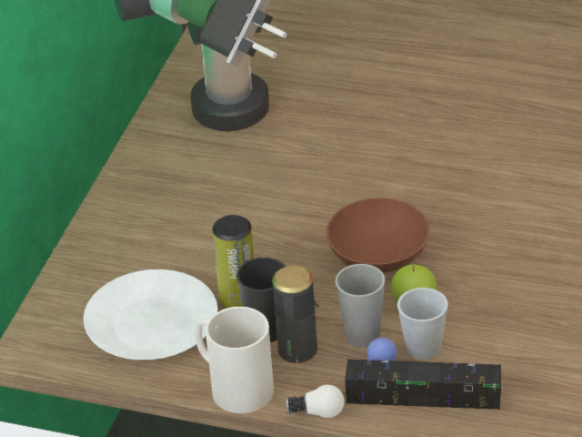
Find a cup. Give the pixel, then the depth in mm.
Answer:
[423,321], 2981 mm

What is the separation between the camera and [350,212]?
323.0 centimetres

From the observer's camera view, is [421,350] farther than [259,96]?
No

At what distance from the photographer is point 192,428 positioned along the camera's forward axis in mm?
3957

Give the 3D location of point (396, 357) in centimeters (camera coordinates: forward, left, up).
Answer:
(301.9, -14.0, -18.4)

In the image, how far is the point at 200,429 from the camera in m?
3.954

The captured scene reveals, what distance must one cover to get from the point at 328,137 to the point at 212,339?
0.554m

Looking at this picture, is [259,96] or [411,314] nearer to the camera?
[411,314]

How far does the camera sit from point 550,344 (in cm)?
304.7

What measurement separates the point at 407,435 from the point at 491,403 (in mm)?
118

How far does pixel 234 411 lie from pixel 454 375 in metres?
0.292

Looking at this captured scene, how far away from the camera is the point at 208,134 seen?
3.445m

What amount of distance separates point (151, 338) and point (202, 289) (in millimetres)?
105

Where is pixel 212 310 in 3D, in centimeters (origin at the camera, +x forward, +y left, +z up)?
(310.7, 10.8, -12.6)

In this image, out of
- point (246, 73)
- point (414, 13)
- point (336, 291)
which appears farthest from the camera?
point (414, 13)

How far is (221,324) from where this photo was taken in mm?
2975

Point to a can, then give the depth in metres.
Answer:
[231, 255], 3.065 metres

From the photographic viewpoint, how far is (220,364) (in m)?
2.933

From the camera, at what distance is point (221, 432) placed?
12.940 ft
